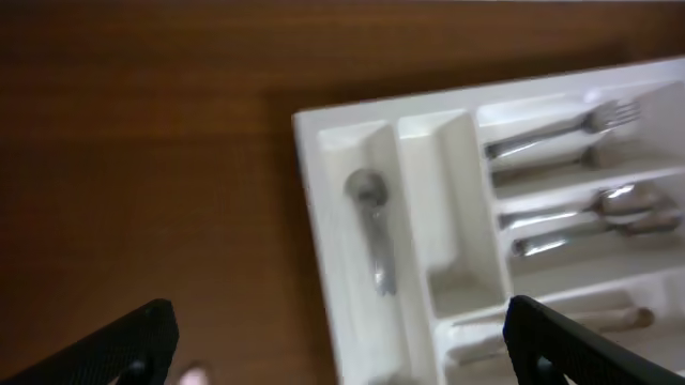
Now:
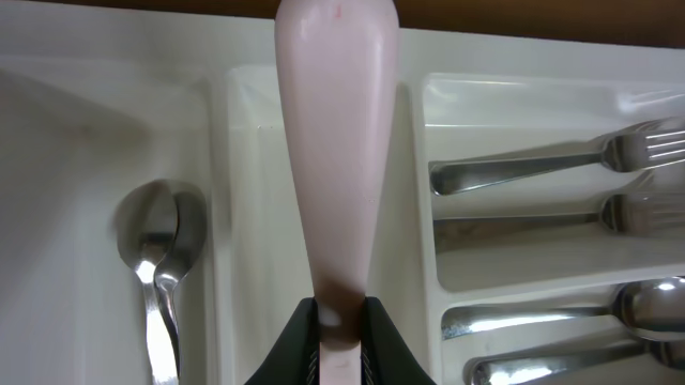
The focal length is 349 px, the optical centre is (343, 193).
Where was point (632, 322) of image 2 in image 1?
[602, 213]
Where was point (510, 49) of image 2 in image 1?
[516, 86]
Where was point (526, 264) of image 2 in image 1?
[536, 187]
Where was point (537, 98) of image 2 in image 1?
[535, 104]
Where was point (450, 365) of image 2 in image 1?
[503, 243]
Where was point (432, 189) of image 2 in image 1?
[485, 157]
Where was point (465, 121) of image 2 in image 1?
[498, 120]
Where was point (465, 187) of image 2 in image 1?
[502, 154]
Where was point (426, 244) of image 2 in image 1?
[486, 181]
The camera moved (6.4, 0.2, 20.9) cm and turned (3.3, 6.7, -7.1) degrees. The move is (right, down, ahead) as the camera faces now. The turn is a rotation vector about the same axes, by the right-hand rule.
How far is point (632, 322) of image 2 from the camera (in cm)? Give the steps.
Match in image 1: (602, 213)
Lens distortion: small
Corrected for the turn = (602, 213) rotated by (-3.3, -6.7, 7.1) degrees = (540, 258)
Shift in x = 540 - 632 = -92 px
Pixels from centre = 540 - 343 = 197 px
Depth = (focal length * move right - pixels from centre * move ahead) / shift = (349 * 6.4 - 197 * 20.9) / (-92) = (2233.6 - 4117.3) / (-92) = -1883.7 / (-92) = 20.5 cm
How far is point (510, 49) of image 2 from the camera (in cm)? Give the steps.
Match in image 1: (516, 86)
Lens distortion: small
Corrected for the turn = (516, 86) rotated by (-3.3, -6.7, 7.1) degrees = (476, 131)
Shift in y = 131 - 49 = 82 px
Pixels from centre = 131 - 193 = -62 px
Depth = (focal length * move down - pixels from centre * move ahead) / shift = (349 * 0.2 - (-62) * 20.9) / 82 = (69.8 - (-1295.8)) / 82 = 1365.6 / 82 = 16.7 cm
